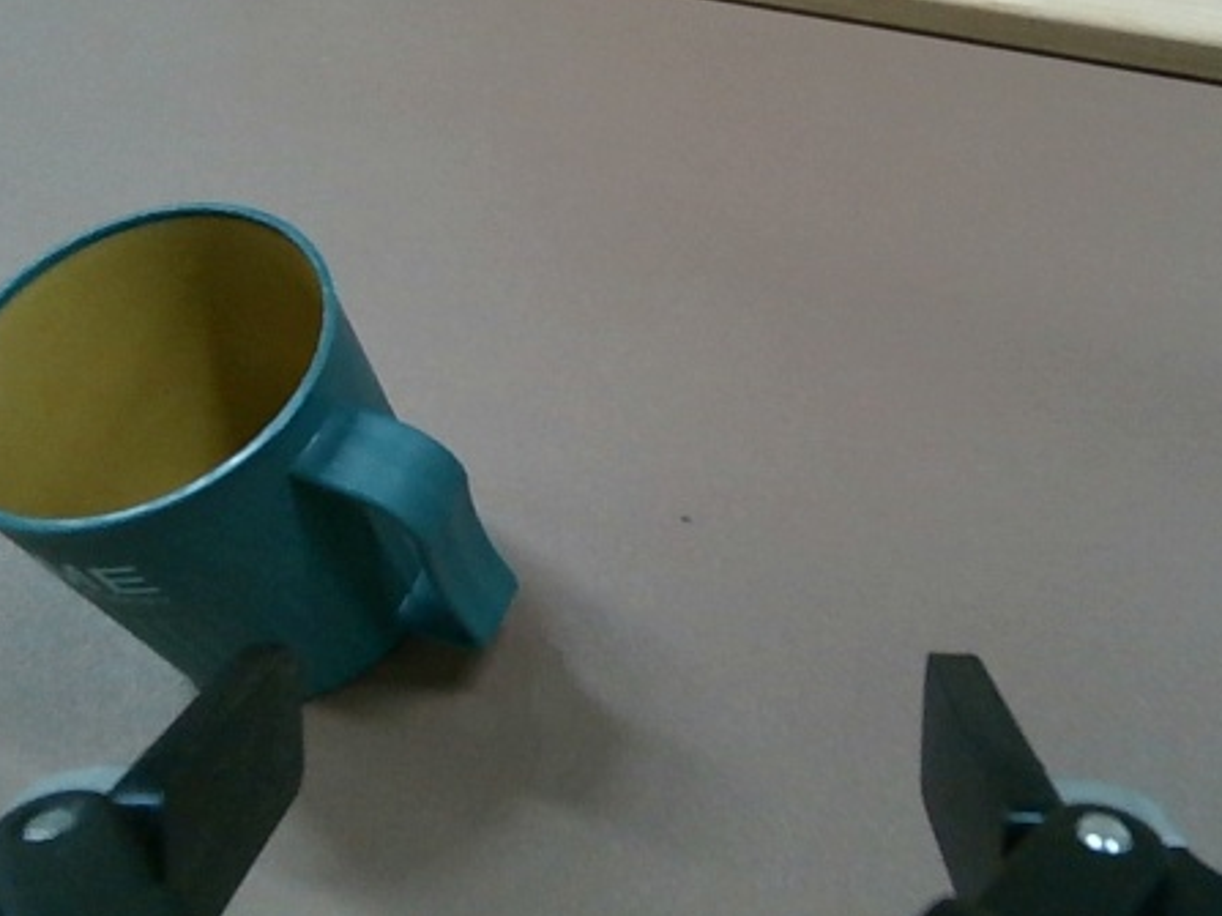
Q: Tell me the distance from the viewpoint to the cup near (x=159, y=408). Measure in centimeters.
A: It's roughly 26.4 cm from the lens.
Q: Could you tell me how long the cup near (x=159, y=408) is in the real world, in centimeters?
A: Approximately 12.0 cm.
